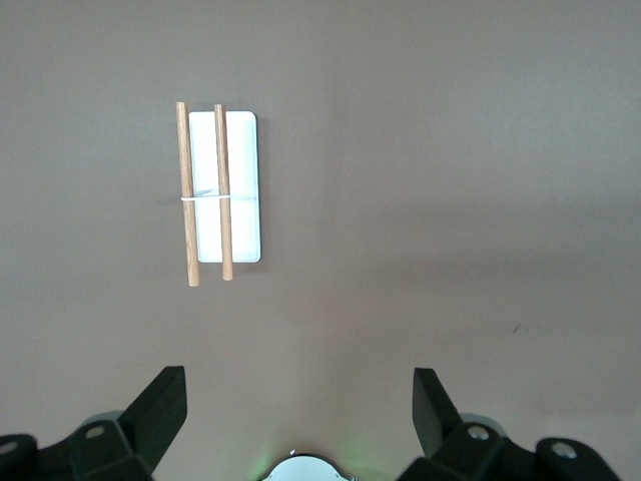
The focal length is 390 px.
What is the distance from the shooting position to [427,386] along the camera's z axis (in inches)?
5.20

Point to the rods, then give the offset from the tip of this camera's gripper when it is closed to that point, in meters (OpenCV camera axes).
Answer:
(186, 191), offset (-0.176, -0.134, 0.363)

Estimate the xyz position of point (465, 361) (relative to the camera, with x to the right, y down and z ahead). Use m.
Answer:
(0.254, 0.209, 0.694)

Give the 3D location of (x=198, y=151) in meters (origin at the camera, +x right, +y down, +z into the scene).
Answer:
(-0.194, -0.145, 0.603)

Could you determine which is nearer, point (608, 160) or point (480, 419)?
point (608, 160)

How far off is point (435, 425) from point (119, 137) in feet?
2.135

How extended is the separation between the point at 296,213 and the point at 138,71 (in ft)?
1.070

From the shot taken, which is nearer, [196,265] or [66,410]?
[196,265]

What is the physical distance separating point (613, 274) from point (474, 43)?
0.452 metres

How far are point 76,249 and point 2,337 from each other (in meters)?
0.221

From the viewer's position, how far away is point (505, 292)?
0.667 metres

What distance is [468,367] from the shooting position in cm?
69.7

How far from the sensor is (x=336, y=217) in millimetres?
639

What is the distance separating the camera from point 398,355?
69.1 cm

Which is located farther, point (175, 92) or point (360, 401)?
point (360, 401)

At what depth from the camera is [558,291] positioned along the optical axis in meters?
0.667

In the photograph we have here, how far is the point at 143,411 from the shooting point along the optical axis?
0.119m

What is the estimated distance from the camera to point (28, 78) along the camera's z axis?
0.594 m
